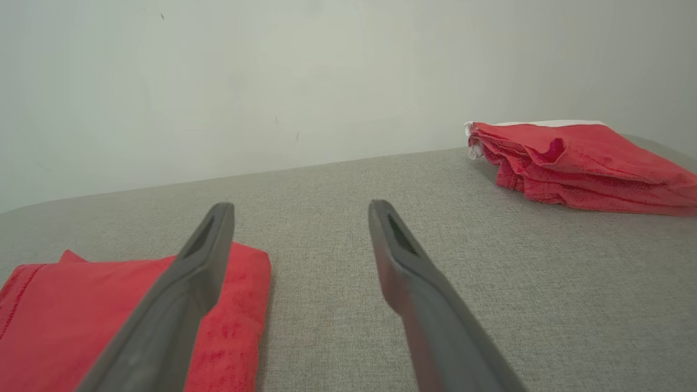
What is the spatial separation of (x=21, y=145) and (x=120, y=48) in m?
0.342

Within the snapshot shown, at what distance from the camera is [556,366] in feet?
0.627

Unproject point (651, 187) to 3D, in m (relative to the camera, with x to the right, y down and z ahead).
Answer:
(0.235, -0.006, 0.279)

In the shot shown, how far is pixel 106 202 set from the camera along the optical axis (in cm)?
44.9

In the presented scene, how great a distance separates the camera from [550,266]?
0.253m

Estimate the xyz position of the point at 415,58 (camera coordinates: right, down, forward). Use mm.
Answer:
(110, -229, 580)

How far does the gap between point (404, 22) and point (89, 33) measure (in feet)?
1.809

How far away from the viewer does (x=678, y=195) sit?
0.906 ft

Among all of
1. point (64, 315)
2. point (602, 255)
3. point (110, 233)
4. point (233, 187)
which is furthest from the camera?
point (233, 187)

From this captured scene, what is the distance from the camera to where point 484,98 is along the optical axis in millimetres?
607

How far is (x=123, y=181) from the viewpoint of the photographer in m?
0.683

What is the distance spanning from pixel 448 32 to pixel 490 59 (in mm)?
84

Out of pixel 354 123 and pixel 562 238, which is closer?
pixel 562 238

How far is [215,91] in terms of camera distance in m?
0.605

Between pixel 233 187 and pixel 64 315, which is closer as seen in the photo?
pixel 64 315

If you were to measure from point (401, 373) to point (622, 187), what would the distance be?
233 mm

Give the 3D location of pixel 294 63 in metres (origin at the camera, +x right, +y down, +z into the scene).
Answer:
(-0.094, -0.230, 0.584)

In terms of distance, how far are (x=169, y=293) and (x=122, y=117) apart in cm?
70.8

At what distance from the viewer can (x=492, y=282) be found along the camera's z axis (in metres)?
0.245

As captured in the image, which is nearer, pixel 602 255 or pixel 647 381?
pixel 647 381

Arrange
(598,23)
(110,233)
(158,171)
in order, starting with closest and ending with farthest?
(110,233) < (598,23) < (158,171)

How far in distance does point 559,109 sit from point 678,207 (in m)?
0.376

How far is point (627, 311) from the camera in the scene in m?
0.216
